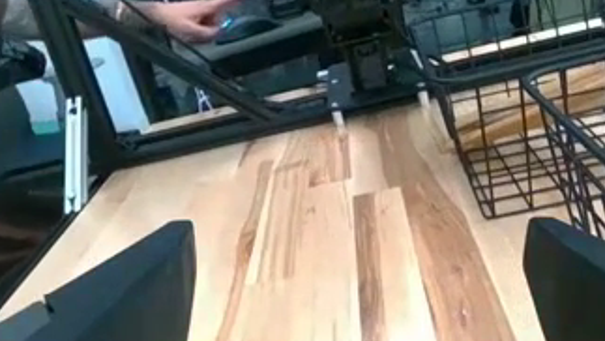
Question: Find the distance between point (517, 169) and the camera. (Unit: centimetres)
Answer: 53.5

Question: Find the distance between point (559, 68) and the camera. (Unit: centimetres)
Answer: 37.8

Question: Find the distance between point (182, 319) and the camera. (Unit: centimetres)
Answer: 10.0

Question: Find the distance between point (349, 23) and the camera. (Unit: centimetres)
Answer: 72.4

Question: Find the distance between point (484, 143) and the camera. (Unit: centimetres)
Answer: 56.0

Question: Find the distance between point (44, 171) and the camera. (Unit: centimetres)
Answer: 85.8

Question: What is the distance between the camera and point (289, 55)? (Unit: centimetres)
Answer: 116.9

